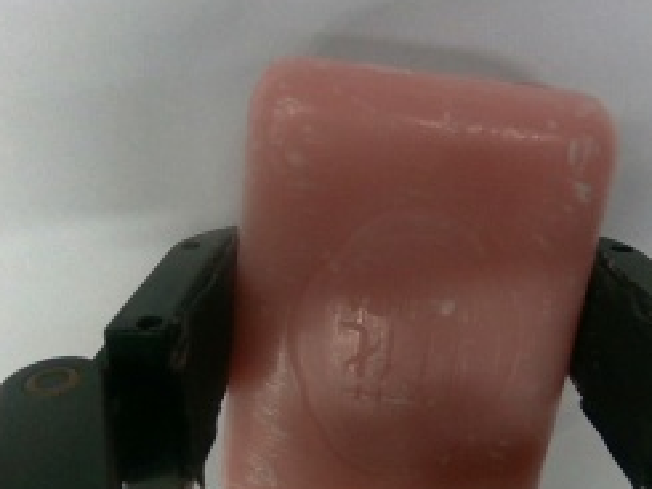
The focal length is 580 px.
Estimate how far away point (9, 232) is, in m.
0.12
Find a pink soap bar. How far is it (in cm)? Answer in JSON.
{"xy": [429, 176], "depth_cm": 7.0}
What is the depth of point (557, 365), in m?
0.08
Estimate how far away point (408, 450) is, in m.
0.08
